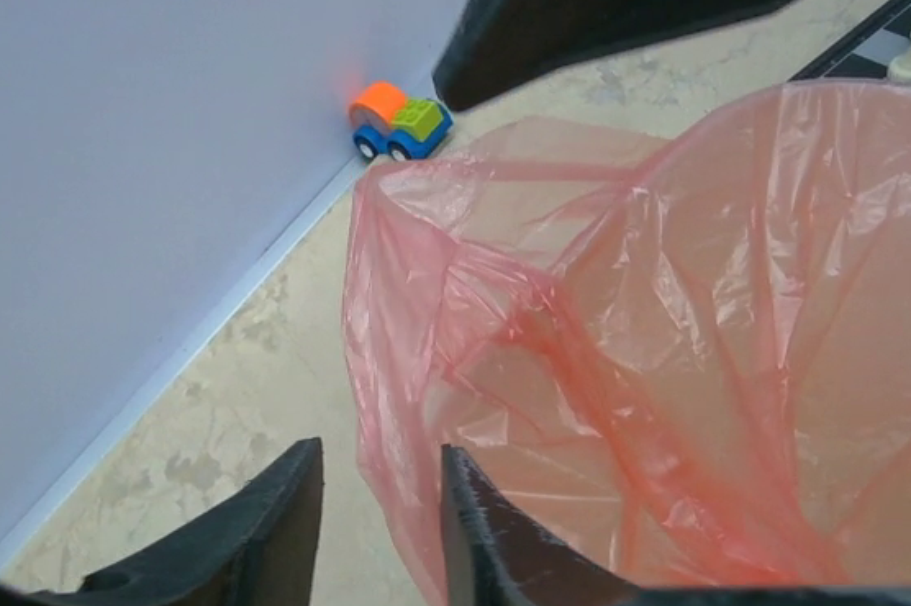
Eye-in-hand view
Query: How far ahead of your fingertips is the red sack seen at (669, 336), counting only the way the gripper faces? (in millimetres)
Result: About 55 mm
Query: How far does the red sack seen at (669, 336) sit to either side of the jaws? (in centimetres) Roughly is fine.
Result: Right 9 cm
